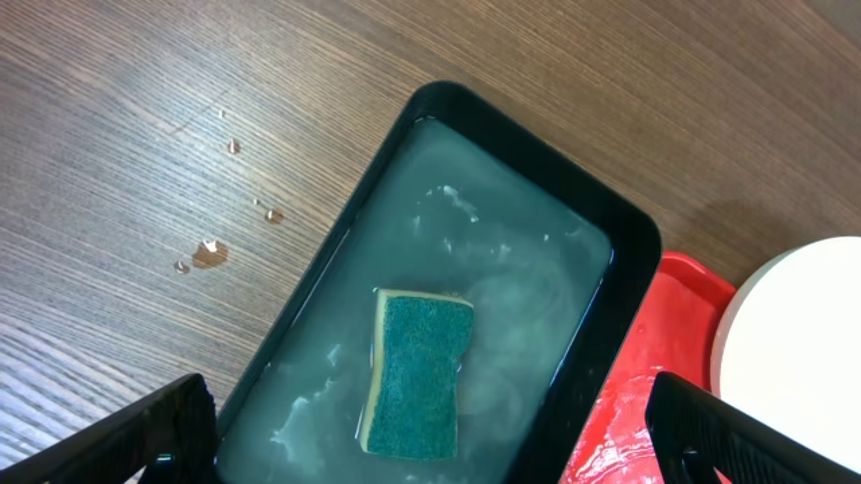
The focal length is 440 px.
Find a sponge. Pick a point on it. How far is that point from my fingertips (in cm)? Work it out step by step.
Where the fingertips would meet: pixel (426, 397), depth ~ 9.5 cm
Sponge: pixel (423, 328), depth ~ 24.9 cm
Forward = object depth - fingertip depth = 24.9 - 9.5 = 15.4 cm
Right of the fingertips ~ -0.3 cm
Down from the fingertips ~ 1.5 cm
Distance = sqrt(forward**2 + right**2 + down**2) = sqrt(15.4**2 + (-0.3)**2 + 1.5**2) = 15.5 cm
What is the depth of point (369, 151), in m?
0.28
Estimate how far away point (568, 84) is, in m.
0.32
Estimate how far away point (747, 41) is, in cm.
36.0
